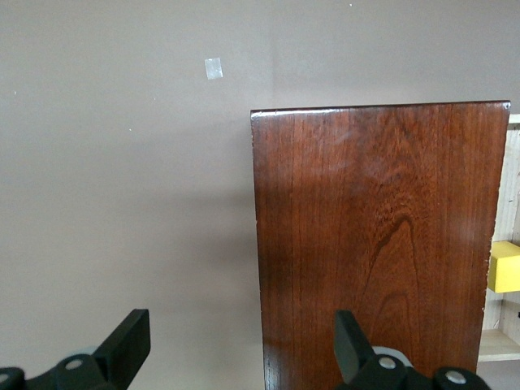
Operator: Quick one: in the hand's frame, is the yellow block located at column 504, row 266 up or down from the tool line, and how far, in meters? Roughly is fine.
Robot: 0.04 meters down
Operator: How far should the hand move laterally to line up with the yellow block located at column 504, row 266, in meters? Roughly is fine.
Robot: 0.31 meters right
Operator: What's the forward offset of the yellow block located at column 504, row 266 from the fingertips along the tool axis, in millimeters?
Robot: 225 millimeters
